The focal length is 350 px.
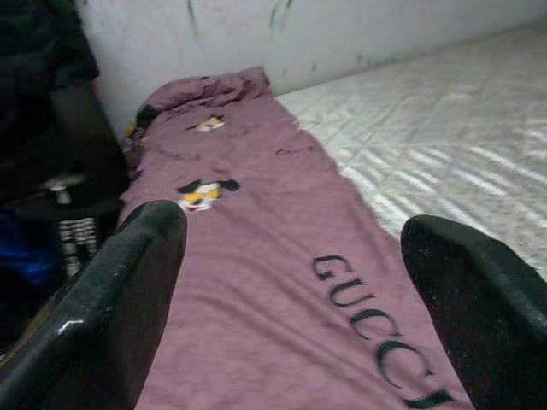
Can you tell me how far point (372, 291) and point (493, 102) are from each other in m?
0.687

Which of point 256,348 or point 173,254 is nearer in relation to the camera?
point 173,254

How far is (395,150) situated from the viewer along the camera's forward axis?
0.707 meters

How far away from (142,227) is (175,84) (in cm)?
124.9

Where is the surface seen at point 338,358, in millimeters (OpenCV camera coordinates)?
(57, 138, 311)

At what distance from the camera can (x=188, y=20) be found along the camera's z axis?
1.181 meters

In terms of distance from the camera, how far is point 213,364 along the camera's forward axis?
0.334 metres

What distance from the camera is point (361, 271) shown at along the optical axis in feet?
1.274

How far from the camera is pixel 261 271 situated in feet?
1.427

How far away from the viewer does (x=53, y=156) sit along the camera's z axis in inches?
36.23

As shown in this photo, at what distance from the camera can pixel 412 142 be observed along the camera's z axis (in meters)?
0.719

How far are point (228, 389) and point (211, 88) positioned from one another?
1079 millimetres

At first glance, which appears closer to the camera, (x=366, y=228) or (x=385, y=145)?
(x=366, y=228)

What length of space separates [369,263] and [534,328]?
13.71 inches

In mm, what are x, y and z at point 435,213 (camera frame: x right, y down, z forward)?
(231, 14, 502)

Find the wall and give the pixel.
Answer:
[257,35]

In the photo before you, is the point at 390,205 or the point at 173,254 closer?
the point at 173,254

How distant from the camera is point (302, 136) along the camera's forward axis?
815mm
